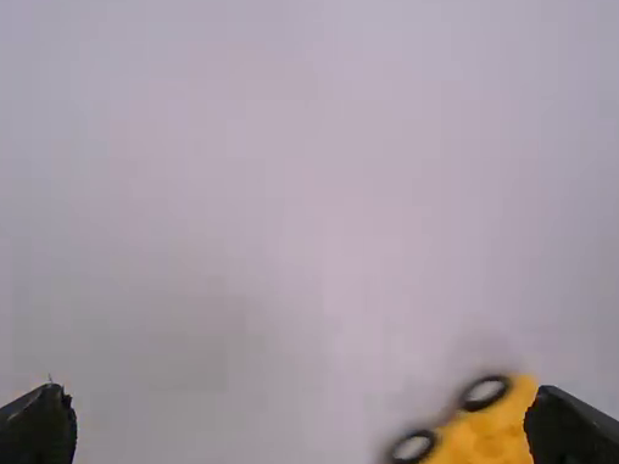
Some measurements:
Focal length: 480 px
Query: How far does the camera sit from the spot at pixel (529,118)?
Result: About 11.6 inches.
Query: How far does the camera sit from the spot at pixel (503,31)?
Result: About 11.7 inches.
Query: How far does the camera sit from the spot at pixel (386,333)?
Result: About 10.3 inches.
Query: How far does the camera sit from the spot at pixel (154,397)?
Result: About 9.2 inches.
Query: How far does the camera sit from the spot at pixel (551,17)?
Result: About 12.0 inches.
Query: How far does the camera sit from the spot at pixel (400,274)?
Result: About 10.5 inches.
